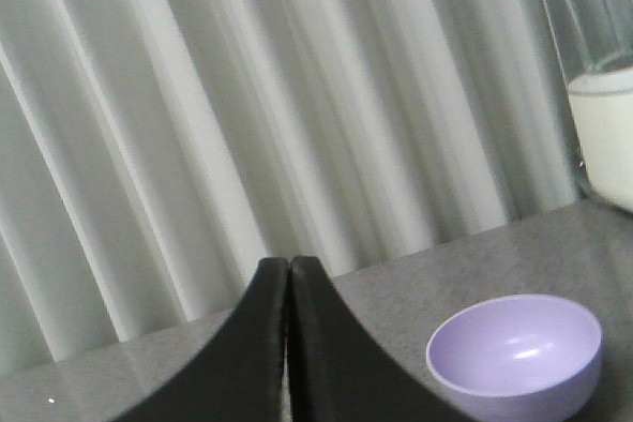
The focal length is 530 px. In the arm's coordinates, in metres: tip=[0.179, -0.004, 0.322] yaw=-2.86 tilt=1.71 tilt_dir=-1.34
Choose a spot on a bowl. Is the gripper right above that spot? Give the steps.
Bowl: at (515, 361)
Going straight down, the gripper lands: below the image
Error right in the image ≈ 0.107 m
Error up in the image ≈ 0.303 m
Image right, in the arm's axes = (cos(yaw), sin(yaw)) = (cos(-2.86), sin(-2.86)) = (-0.961, -0.278)
Image up, in the arm's axes = (-sin(yaw), cos(yaw)) = (0.278, -0.961)
Move = error right * image right + error up * image up = 0.107 * (-0.961, -0.278) + 0.303 * (0.278, -0.961) = (-0.019, -0.321) m
Target = tip + move = (0.179, -0.004) + (-0.019, -0.321) = (0.160, -0.325) m
Length of the move = sqrt((-0.019)^2 + (-0.321)^2) = 0.322 m
Lined up (within 0.02 m)? 0.322 >= 0.02, so no
